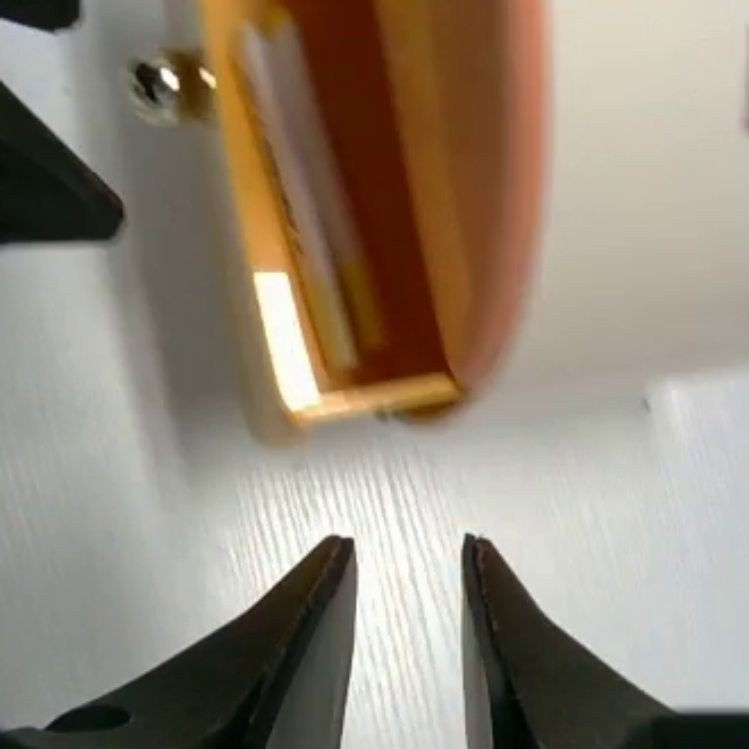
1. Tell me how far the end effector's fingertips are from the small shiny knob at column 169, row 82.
about 0.184 metres
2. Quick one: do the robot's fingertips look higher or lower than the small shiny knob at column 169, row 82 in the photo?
lower
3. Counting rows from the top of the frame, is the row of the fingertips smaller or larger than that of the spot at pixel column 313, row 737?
smaller
